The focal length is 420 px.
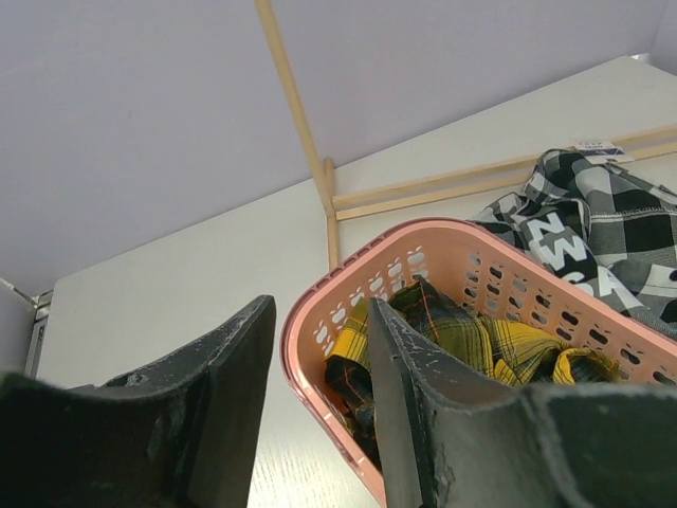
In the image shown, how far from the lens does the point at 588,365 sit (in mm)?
288

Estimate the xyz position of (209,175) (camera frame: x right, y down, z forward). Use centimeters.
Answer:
(-20.2, -13.0, 65.5)

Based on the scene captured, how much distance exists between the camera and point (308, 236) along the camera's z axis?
62.6 centimetres

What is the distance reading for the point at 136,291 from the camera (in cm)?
62.8

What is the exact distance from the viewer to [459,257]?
368mm

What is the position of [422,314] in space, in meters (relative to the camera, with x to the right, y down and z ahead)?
(0.069, 0.047, 0.336)

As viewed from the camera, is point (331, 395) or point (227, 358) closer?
point (227, 358)

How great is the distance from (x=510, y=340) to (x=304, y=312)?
162mm

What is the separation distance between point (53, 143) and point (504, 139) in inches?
26.26

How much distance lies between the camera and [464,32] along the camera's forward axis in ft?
2.089

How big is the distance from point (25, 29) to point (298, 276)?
0.424 metres

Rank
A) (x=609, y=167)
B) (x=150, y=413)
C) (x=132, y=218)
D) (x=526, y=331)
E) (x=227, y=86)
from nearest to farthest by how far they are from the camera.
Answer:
(x=150, y=413), (x=526, y=331), (x=609, y=167), (x=227, y=86), (x=132, y=218)

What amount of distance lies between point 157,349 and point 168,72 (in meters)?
0.365

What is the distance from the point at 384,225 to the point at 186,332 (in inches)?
12.32

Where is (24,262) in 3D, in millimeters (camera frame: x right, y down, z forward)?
(-496, 10, 650)

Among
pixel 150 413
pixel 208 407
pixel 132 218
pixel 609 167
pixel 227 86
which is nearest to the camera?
pixel 150 413

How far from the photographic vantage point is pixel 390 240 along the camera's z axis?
357 mm

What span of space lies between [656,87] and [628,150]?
21.2 centimetres

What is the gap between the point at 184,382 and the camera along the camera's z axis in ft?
0.237

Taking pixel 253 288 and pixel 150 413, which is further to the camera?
pixel 253 288

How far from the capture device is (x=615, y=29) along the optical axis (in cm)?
71.7

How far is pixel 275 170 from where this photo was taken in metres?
0.689

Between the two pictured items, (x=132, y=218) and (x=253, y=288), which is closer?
(x=253, y=288)
